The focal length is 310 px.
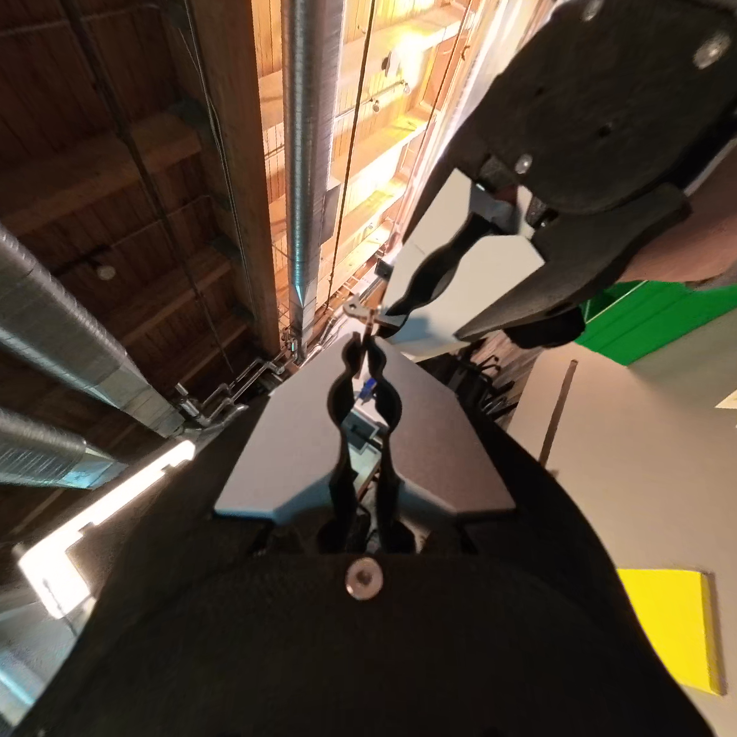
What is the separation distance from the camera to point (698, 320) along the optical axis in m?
0.411

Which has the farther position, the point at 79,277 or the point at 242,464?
the point at 79,277

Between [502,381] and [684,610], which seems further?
[502,381]

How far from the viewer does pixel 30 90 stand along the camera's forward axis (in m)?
1.669

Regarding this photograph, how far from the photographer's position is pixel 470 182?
123 millimetres

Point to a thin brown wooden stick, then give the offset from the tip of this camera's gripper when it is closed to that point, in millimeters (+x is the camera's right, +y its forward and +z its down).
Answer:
[370,324], offset (1, -4, -6)

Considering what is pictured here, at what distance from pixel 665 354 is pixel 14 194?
289.4cm

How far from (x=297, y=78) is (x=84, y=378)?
103.88 inches

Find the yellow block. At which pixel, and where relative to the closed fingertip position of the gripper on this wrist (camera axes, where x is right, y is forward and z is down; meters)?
(670, 626), offset (0.238, 0.092, 0.219)

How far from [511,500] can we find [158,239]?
360.8 cm

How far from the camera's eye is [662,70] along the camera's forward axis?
0.079 meters

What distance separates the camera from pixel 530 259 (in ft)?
0.342

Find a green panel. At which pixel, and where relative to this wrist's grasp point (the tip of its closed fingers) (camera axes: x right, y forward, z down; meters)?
[654,319], offset (0.399, 0.280, -0.054)

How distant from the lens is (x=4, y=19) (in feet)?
4.826

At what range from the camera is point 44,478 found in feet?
7.940

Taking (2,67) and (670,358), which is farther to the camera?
(2,67)

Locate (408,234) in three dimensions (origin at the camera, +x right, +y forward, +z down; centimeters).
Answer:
(1.9, 14.8, -6.4)

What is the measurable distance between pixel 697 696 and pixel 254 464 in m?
0.354

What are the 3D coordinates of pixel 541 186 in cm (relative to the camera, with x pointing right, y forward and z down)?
(5.6, 10.0, -5.9)

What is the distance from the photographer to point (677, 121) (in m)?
0.076
